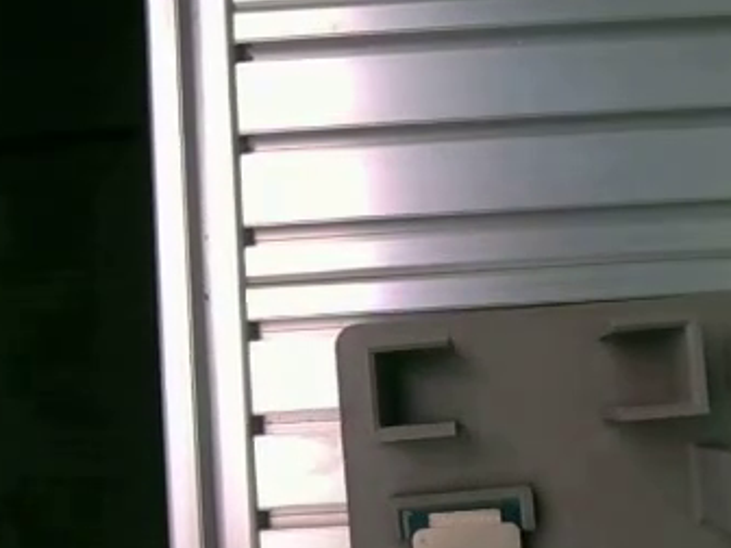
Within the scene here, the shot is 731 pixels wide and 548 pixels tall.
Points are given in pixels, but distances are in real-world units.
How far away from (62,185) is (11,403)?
31.0 cm

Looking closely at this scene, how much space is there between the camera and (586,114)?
367mm

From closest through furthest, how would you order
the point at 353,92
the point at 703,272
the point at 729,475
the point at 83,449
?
1. the point at 729,475
2. the point at 703,272
3. the point at 353,92
4. the point at 83,449

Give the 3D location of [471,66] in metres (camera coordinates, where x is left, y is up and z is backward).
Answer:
(-0.046, 0.088, -0.375)

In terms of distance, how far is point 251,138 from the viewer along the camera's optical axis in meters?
0.385

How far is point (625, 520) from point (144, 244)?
994 mm

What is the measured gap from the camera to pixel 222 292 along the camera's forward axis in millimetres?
374

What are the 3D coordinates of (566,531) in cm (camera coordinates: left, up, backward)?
(-8.2, -10.5, -33.8)

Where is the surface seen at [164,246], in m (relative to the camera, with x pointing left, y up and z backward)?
(0.084, 0.011, -0.379)

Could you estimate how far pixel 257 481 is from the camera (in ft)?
1.189

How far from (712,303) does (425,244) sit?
4.82 inches

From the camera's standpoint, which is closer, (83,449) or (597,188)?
(597,188)

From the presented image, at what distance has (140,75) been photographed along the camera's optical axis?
1267 millimetres

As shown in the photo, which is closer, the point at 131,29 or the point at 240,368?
the point at 240,368

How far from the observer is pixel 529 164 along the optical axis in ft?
1.205

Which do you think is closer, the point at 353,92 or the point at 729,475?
the point at 729,475

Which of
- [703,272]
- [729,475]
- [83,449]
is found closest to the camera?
[729,475]

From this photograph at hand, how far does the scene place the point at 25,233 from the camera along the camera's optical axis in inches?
49.50

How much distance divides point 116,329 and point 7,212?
0.744 ft

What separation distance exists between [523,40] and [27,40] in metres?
1.084

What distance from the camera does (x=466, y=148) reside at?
1.218 ft

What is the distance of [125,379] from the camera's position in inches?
47.75

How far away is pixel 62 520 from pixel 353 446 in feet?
3.213
